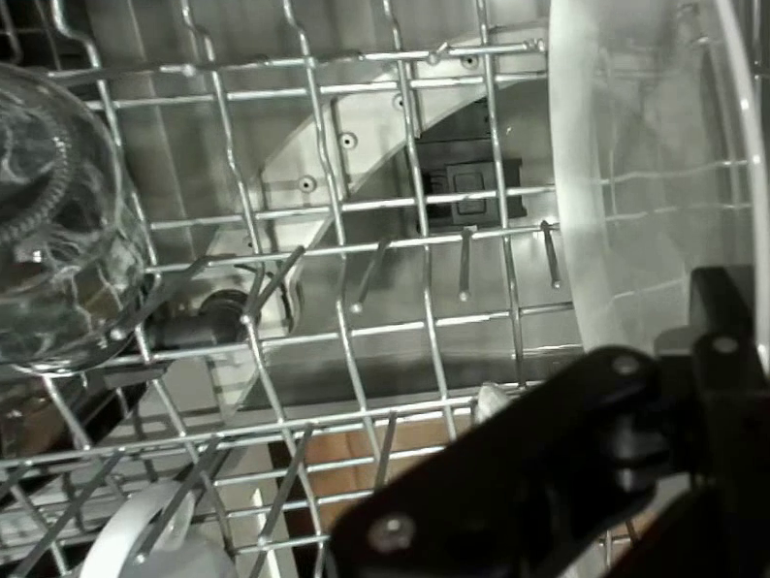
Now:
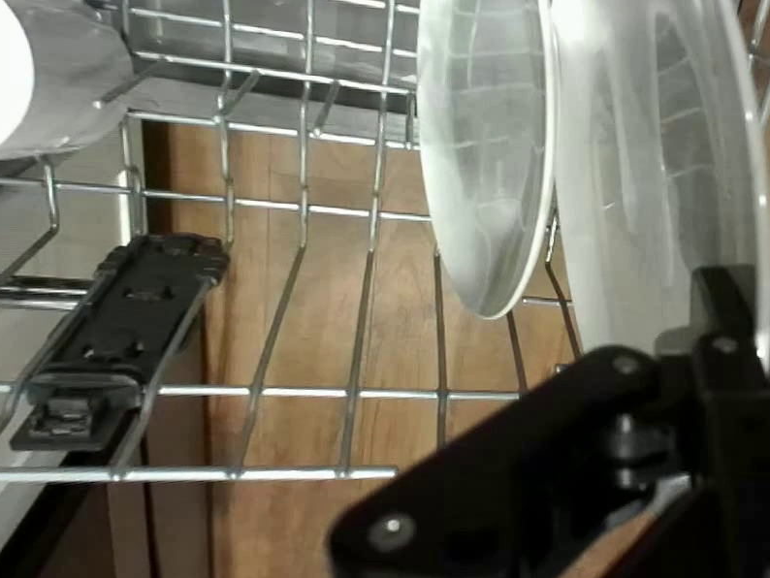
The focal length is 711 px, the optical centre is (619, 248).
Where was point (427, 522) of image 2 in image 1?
on the gripper
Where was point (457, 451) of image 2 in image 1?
on the gripper
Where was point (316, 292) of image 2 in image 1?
hidden
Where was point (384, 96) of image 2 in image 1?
hidden
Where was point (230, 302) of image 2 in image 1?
hidden
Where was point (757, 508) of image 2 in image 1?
on the gripper
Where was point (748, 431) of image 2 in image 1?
on the gripper
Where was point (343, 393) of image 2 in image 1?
out of view
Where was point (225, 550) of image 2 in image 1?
out of view
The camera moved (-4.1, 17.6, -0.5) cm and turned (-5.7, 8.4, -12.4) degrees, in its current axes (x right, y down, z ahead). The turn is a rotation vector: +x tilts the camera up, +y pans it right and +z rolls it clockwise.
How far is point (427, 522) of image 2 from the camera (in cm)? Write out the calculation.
Match in image 1: it moves with the camera, so can't triangulate
Depth ≈ 8.6 cm
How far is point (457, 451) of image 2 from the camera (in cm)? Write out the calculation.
Match in image 1: it moves with the camera, so can't triangulate
Depth ≈ 9.8 cm
